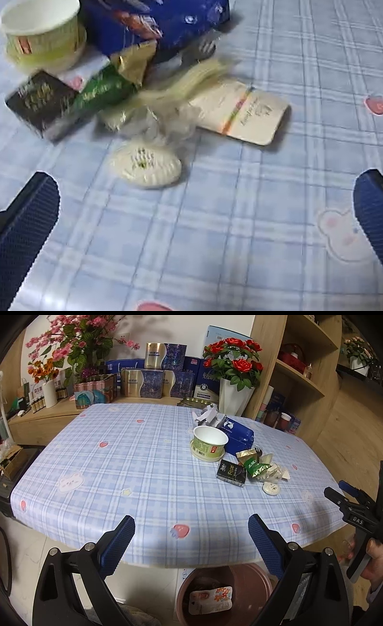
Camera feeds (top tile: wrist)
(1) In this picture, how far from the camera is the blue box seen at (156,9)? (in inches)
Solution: The depth is 16 in.
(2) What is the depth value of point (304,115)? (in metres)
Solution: Estimated at 0.32 m.
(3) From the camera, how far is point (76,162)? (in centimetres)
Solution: Looks like 28 cm.
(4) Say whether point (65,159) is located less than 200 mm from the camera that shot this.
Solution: Nope.
